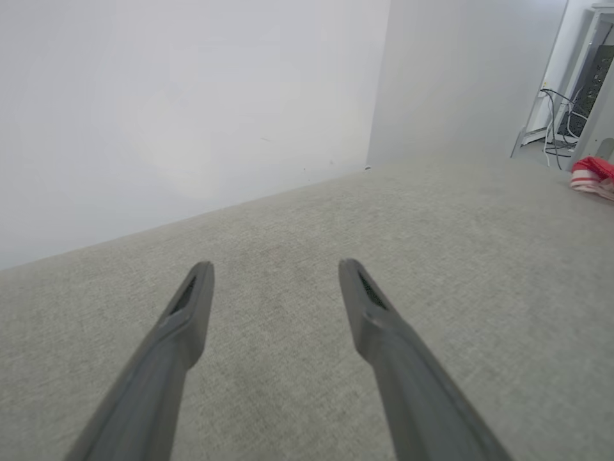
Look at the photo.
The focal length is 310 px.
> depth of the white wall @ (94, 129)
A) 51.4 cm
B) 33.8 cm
B) 33.8 cm
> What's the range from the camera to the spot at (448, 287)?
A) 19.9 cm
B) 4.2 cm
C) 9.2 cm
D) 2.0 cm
A) 19.9 cm
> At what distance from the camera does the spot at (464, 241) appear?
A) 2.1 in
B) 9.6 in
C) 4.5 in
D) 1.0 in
B) 9.6 in
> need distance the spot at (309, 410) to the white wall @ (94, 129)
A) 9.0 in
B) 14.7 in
B) 14.7 in
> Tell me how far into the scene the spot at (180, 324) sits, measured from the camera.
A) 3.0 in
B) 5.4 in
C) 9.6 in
A) 3.0 in
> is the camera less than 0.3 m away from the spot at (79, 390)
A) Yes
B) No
A) Yes
